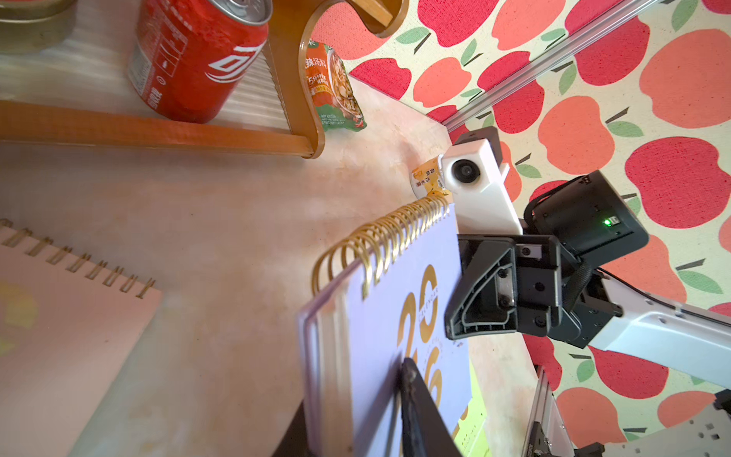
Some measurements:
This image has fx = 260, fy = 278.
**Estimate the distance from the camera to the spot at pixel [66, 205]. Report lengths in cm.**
Around 15.5cm

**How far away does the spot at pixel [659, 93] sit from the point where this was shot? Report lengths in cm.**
Around 57.0cm

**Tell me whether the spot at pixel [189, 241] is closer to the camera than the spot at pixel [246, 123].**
Yes

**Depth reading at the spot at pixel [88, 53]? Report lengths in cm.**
Around 18.3cm

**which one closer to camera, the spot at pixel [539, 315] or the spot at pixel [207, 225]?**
The spot at pixel [539, 315]

